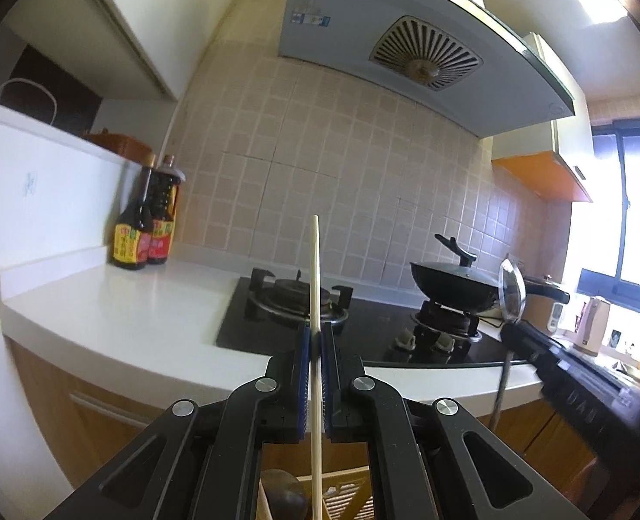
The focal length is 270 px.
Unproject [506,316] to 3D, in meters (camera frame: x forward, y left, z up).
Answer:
(0.156, -0.136, -0.040)

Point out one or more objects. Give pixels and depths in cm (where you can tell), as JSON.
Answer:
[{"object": "yellow slatted utensil basket", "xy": [351, 499]}, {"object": "range hood", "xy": [425, 62], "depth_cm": 59.0}, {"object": "dark spoon", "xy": [284, 512]}, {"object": "pale wooden chopstick", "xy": [315, 274]}, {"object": "white counter", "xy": [122, 300], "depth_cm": 33.9}]

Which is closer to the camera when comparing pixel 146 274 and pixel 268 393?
pixel 268 393

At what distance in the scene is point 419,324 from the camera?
640mm

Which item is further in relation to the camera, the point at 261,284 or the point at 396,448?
the point at 261,284

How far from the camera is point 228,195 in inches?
30.20

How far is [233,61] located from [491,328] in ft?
4.278

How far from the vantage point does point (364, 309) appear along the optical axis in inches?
26.45

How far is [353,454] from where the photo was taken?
0.277 m

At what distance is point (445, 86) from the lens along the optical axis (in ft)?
2.359

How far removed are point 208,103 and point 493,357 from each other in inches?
42.13

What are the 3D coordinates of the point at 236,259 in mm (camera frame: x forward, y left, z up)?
(791, 256, 3)

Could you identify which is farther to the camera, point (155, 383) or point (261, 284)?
point (261, 284)

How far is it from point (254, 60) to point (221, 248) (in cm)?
66.4

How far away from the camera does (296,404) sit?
7.6 cm

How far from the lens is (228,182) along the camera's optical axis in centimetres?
76.1

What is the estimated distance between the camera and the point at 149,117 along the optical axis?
0.638 metres

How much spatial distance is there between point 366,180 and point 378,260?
27.5 centimetres
